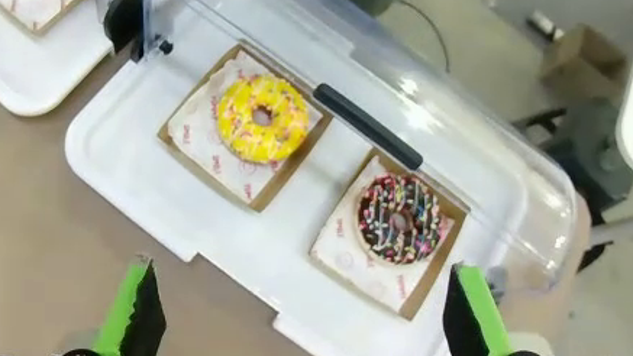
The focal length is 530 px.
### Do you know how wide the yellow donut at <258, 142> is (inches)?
3.6

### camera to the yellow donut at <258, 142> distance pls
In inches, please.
20.5

